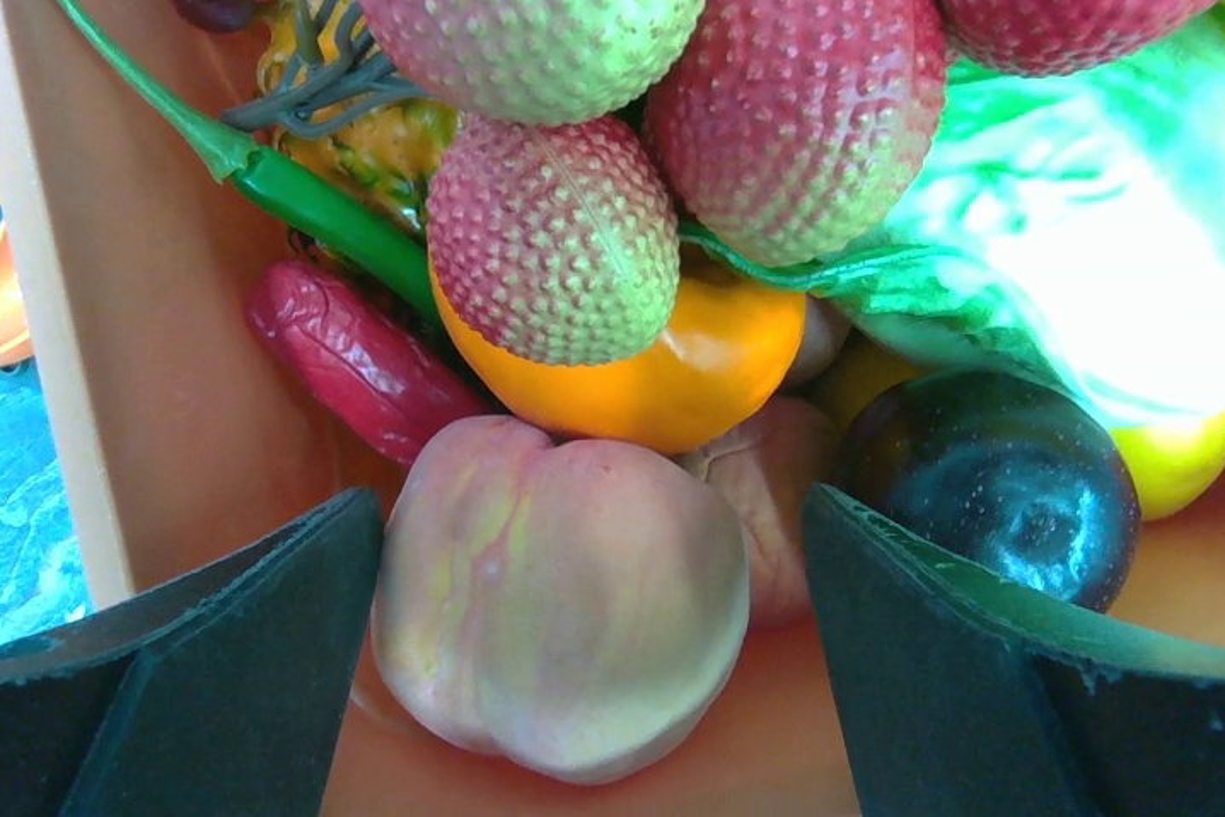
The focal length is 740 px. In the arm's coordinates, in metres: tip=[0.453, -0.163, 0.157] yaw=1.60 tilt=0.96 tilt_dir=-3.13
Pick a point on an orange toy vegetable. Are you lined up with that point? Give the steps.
Orange toy vegetable: at (659, 399)
Where the gripper would land if it went straight down: (589, 503)
Offset right in the image ~ 0.014 m
Offset up in the image ~ 0.020 m
Image right, in the arm's axes = (cos(yaw), sin(yaw)) = (cos(1.60), sin(1.60)) = (-0.029, 1.000)
Image up, in the arm's axes = (-sin(yaw), cos(yaw)) = (-1.000, -0.029)
Move = offset right * image right + offset up * image up = 0.014 * (-0.029, 1.000) + 0.020 * (-1.000, -0.029) = (-0.020, 0.013) m
New position = tip + move = (0.453, -0.163) + (-0.020, 0.013) = (0.433, -0.150) m
Length of the move = sqrt((-0.020)**2 + 0.013**2) = 0.024 m
Lined up (within 0.02 m)? 0.024 >= 0.02, so no
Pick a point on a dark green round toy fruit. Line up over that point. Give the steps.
Dark green round toy fruit: at (976, 456)
Where the gripper would land if it went straight down: (589, 503)
Offset right in the image ~ 0.079 m
Offset up in the image ~ 0.009 m
Image right, in the arm's axes = (cos(yaw), sin(yaw)) = (cos(1.60), sin(1.60)) = (-0.029, 1.000)
Image up, in the arm's axes = (-sin(yaw), cos(yaw)) = (-1.000, -0.029)
Move = offset right * image right + offset up * image up = 0.079 * (-0.029, 1.000) + 0.009 * (-1.000, -0.029) = (-0.011, 0.079) m
New position = tip + move = (0.453, -0.163) + (-0.011, 0.079) = (0.442, -0.084) m
Length of the move = sqrt((-0.011)**2 + 0.079**2) = 0.080 m
Lined up before moving (within 0.02 m)? 0.080 >= 0.02, so no
